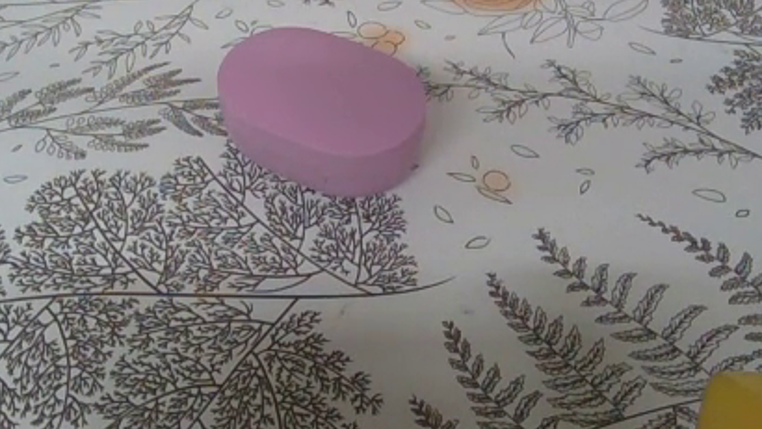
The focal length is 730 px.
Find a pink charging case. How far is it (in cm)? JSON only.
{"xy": [322, 106], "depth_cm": 19.5}
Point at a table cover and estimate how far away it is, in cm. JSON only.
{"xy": [662, 249], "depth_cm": 19.0}
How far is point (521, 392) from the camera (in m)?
0.166
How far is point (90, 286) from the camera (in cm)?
18.6
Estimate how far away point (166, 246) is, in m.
0.194
